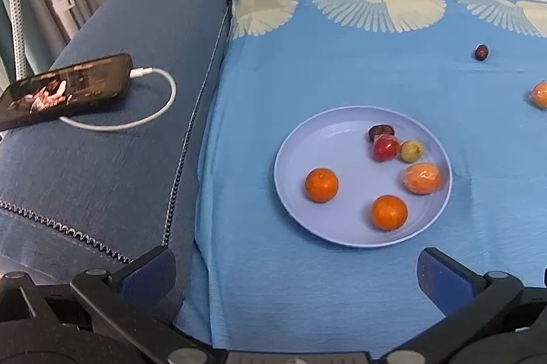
<question>To get to the pale blue plate at x=333, y=139, which way along the depth axis does the phone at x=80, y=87 move, closer to the camera or farther from it?
A. farther B. closer</question>
<answer>A</answer>
<question>left or right: which way does the yellow-green fruit at x=410, y=148 go to reach the phone?
A. left B. right</question>
<answer>A</answer>
<question>To reach the pale blue plate at x=333, y=139, does the phone need to go left or right, judging by the image?
A. right B. left</question>
<answer>A</answer>
<question>Would a finger opening of 40 cm be too small for the pale blue plate at x=333, y=139?
A. Yes B. No</question>
<answer>B</answer>
<question>The red fruit at x=385, y=148 is fixed in place; which horizontal direction should the phone be shifted to reach it?
A. right B. left</question>
<answer>A</answer>
